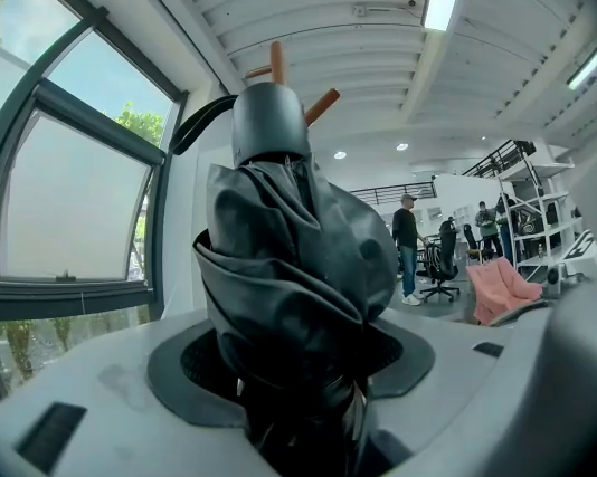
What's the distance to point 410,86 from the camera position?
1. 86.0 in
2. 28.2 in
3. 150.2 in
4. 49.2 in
4
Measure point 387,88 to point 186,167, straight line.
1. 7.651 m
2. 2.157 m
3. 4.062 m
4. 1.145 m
2
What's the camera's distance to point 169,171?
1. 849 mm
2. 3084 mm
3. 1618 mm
1
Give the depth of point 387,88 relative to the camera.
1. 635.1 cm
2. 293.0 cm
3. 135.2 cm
3
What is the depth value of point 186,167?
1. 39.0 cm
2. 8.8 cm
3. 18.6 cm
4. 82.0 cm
4
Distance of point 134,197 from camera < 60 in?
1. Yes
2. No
1
